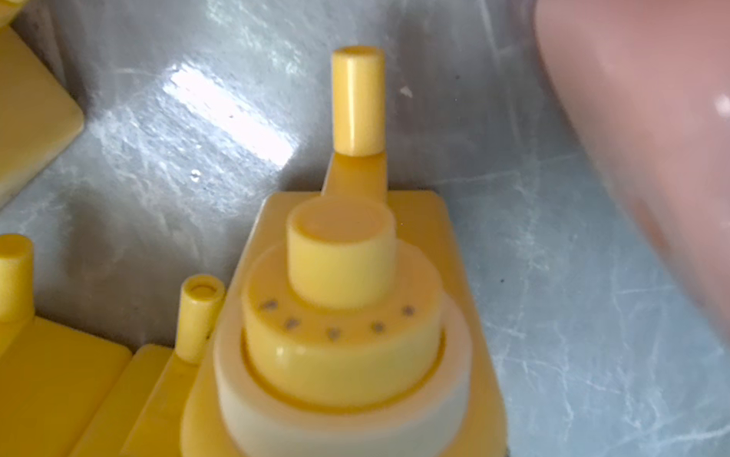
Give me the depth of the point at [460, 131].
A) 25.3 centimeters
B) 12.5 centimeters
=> B
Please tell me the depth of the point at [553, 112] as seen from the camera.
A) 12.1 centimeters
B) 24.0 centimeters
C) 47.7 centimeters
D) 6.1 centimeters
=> A
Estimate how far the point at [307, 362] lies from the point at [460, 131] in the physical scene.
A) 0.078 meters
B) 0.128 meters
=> A
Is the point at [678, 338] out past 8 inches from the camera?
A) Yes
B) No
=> B
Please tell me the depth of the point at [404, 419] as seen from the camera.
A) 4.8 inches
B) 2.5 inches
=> B
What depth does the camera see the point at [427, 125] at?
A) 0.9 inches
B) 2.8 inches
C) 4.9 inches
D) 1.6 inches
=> C
